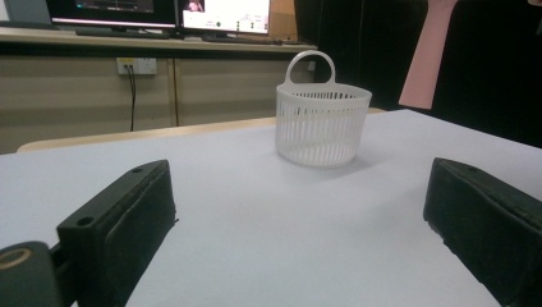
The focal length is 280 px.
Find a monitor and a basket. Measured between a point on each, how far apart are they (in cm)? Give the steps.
Monitor: at (206, 15), depth: about 168.2 cm
Basket: at (322, 109), depth: about 33.2 cm
Gap across the image: about 91.0 cm
Depth gap = 168.2 - 33.2 = 135.0 cm
Total distance = sqrt(gap across the image^2 + depth gap^2) = sqrt(91.0^2 + 135.0^2) = 162.8 cm
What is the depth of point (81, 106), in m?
1.26
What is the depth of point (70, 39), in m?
1.10
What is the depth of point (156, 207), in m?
0.08
